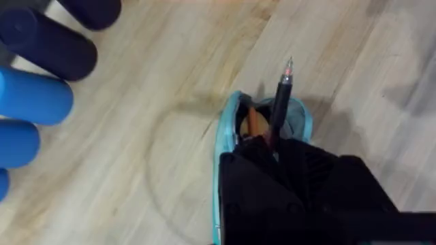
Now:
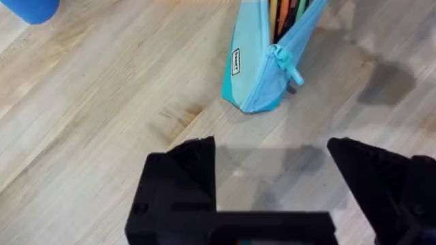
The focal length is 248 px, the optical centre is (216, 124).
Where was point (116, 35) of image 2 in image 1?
[86, 207]
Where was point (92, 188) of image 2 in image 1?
out of view
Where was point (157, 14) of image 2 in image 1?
[124, 174]
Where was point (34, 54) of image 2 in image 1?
out of view
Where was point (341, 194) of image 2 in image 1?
out of view
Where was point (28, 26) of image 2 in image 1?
out of view
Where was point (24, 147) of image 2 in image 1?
out of view
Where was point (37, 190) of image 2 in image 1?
out of view
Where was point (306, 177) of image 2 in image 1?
out of view
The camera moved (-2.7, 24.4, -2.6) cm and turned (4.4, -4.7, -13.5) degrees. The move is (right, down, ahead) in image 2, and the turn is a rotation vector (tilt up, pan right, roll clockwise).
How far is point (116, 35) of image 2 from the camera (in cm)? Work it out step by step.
Same point in image 1: (86, 207)
Lens distortion: small
Without the rotation = (86, 207) rotated by (-4.4, 4.7, 13.5) degrees = (91, 194)
Disparity in y = 194 - 35 = 159 px
Pixels from centre = 194 - 124 = 70 px
Depth = (focal length · move down - pixels from centre · move ahead) / disparity = (248 · 24.4 - 70 · (-2.6)) / 159 = (6051.2 - (-182)) / 159 = 6233.2 / 159 = 39.2 cm
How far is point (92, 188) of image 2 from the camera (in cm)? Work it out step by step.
Same point in image 1: out of view, so can't triangulate
Depth by eye ≈ 35.3 cm
